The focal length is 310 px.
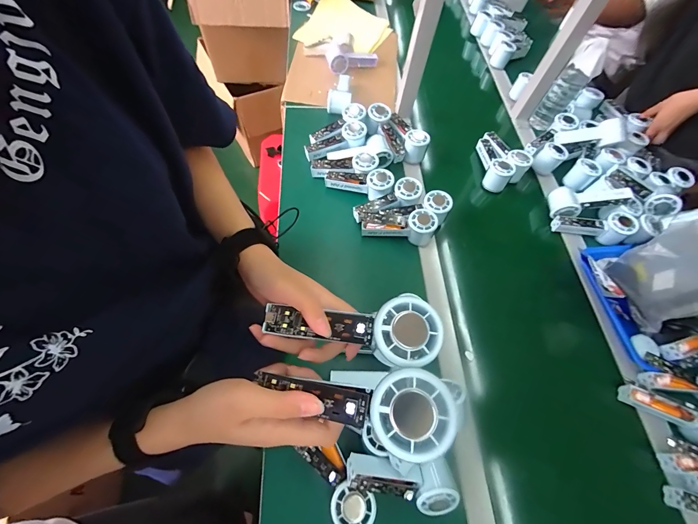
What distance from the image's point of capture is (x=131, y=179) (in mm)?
204

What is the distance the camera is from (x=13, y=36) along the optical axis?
0.142 m

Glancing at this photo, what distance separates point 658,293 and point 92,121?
0.809 metres

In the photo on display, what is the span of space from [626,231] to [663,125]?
355 mm

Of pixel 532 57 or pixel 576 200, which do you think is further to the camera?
pixel 532 57

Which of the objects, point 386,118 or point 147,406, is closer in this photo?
point 147,406

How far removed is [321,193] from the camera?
0.766 m

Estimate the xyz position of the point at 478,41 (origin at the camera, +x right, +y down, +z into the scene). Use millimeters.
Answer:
(428, -728, 1014)

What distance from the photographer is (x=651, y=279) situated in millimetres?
592

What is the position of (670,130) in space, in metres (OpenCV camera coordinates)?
(0.796, -0.325, 0.759)

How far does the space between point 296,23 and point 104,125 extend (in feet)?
3.664

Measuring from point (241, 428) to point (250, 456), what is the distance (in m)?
1.043

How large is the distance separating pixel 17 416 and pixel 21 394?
0.060ft

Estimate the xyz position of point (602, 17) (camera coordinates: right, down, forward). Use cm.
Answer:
(92.3, -88.8, 111.4)

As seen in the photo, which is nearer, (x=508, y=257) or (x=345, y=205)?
(x=345, y=205)

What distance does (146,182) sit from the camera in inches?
8.45

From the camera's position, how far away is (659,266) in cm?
58.0

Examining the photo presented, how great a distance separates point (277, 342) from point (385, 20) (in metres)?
1.140

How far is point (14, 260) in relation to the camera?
16.4 cm

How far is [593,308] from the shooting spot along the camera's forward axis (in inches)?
24.57

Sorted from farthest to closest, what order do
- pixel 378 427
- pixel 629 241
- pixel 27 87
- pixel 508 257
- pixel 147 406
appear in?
pixel 508 257
pixel 629 241
pixel 147 406
pixel 378 427
pixel 27 87

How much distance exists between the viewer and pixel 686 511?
1.491 feet

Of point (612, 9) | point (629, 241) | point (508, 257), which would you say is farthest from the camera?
point (612, 9)
